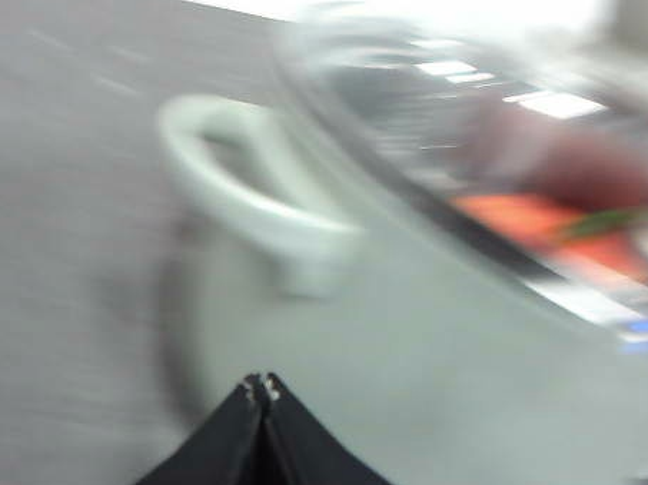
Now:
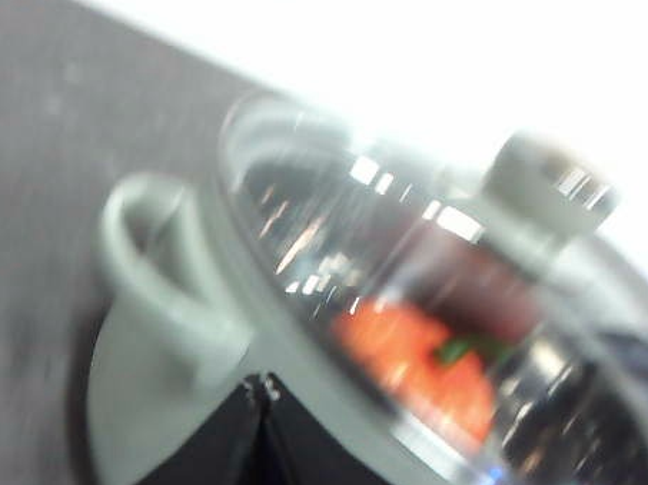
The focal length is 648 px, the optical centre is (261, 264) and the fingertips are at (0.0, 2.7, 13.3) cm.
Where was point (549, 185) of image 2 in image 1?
out of view
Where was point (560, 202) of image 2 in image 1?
out of view
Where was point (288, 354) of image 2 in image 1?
[408, 239]
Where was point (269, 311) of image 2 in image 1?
[378, 197]
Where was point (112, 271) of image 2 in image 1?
[184, 179]
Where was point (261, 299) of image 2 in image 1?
[365, 187]
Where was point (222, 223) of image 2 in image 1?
[302, 121]
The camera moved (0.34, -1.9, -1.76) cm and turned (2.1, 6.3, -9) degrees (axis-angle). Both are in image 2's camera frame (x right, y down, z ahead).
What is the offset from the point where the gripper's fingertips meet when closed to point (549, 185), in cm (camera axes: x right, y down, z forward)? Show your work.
Match in image 1: out of view, so can't triangulate
Depth by eye ≈ 22.9 cm
Right of the camera = (x − centre x) × depth / focal length = (549 − 261) × 22.9 / 648 = 10.2 cm
Down from the camera = (y − centre y) × depth / focal length = (185 − 264) × 22.9 / 648 = -2.8 cm
Offset = (right, down, depth) − fingertips = (10.2, -2.8, 22.9) − (0.0, 2.7, 13.3) = (10.2, -5.5, 9.6) cm
If I closed now, would that point be between the fingertips? no
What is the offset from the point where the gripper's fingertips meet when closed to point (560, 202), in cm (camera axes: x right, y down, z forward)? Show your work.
Match in image 1: out of view, so can't triangulate
Depth by eye ≈ 22.7 cm
Right of the camera = (x − centre x) × depth / focal length = (560 − 261) × 22.7 / 648 = 10.5 cm
Down from the camera = (y − centre y) × depth / focal length = (202 − 264) × 22.7 / 648 = -2.2 cm
Offset = (right, down, depth) − fingertips = (10.5, -2.2, 22.7) − (0.0, 2.7, 13.3) = (10.5, -4.9, 9.4) cm
If I closed now, would that point be between the fingertips? no
